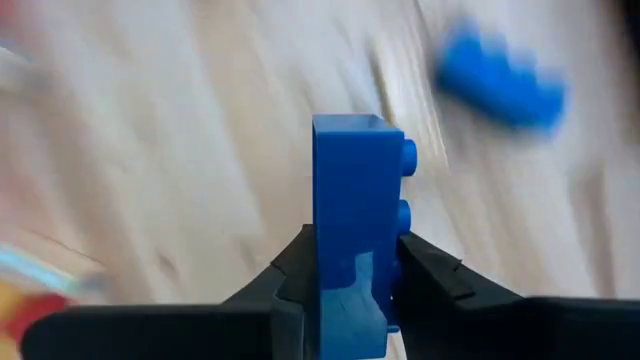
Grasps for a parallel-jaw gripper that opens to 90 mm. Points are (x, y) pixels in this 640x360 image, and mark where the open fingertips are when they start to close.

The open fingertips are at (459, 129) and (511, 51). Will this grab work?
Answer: Yes

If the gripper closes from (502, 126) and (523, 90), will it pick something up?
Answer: No

